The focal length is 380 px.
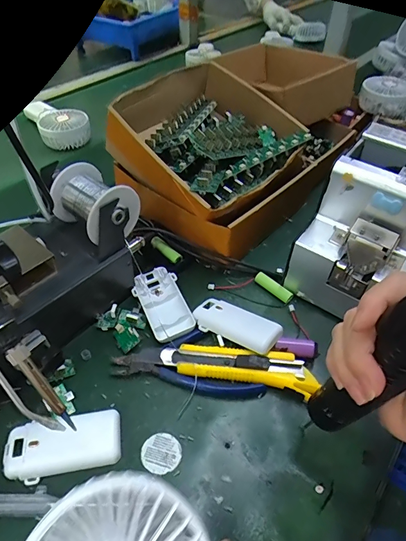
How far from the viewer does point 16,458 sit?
311mm

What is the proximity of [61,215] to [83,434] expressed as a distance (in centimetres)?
21.2

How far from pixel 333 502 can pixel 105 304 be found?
0.285 meters

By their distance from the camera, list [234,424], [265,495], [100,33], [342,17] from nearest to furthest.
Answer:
[265,495] → [234,424] → [342,17] → [100,33]

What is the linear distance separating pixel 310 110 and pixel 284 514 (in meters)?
0.648

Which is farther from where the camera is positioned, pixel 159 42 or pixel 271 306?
pixel 159 42

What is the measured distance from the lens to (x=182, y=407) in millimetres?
355

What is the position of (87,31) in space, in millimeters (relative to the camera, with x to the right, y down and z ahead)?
(-317, -657, 1045)

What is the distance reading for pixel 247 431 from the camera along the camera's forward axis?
1.124ft

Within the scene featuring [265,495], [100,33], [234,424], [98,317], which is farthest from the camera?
[100,33]

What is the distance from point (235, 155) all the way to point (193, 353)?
254 millimetres

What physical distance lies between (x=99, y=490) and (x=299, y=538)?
19.8cm

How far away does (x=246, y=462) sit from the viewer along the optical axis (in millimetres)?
325

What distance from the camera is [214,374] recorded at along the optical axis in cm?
36.9

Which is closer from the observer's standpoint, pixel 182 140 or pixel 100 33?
pixel 182 140

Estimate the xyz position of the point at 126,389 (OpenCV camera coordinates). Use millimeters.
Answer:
(-73, 114, 364)

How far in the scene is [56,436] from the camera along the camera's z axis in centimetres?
32.3

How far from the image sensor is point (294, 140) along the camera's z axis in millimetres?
477

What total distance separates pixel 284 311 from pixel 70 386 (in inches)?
9.41

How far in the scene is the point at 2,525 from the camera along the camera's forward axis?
0.953 ft

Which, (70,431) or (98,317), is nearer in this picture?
(70,431)

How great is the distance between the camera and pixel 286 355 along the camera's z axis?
1.243 feet

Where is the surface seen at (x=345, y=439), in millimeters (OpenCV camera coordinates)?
(127, 150, 337)
